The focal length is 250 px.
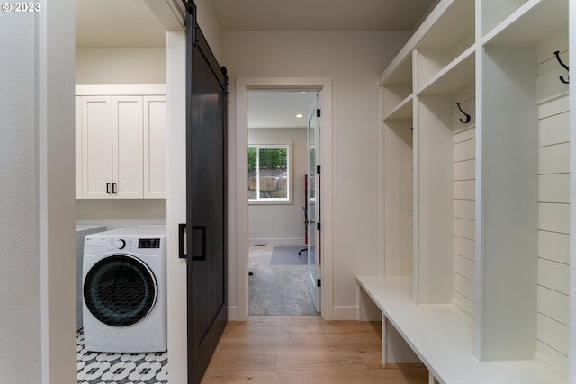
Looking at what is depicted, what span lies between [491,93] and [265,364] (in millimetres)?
2125

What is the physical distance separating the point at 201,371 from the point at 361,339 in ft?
4.23

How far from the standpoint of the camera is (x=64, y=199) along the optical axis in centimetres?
72

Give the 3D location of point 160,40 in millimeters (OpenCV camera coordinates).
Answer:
(-1194, -1426, 2389)

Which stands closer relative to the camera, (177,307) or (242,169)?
(177,307)

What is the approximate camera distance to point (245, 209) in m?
2.49

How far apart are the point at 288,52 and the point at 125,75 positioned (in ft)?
5.27

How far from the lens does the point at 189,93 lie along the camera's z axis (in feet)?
4.74

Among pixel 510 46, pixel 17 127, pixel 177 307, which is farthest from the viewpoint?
pixel 177 307

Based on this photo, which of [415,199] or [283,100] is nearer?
[415,199]

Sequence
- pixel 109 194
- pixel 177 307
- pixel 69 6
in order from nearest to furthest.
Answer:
pixel 69 6, pixel 177 307, pixel 109 194

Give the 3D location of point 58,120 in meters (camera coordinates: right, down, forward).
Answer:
(-0.63, -0.20, 0.70)

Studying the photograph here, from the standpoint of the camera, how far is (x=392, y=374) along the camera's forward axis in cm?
175

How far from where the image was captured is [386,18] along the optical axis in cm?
232

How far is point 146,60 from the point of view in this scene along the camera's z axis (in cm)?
249

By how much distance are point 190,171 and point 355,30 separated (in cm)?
215

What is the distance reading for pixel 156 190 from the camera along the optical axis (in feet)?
7.67

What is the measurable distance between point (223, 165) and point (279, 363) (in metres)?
1.64

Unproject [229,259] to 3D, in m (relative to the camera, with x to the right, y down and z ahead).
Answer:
(-0.57, 0.65, 2.46)

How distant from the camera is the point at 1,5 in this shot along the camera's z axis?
0.59 metres

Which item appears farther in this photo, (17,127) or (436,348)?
(436,348)

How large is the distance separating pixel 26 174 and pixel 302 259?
14.6ft

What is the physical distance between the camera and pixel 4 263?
596 millimetres
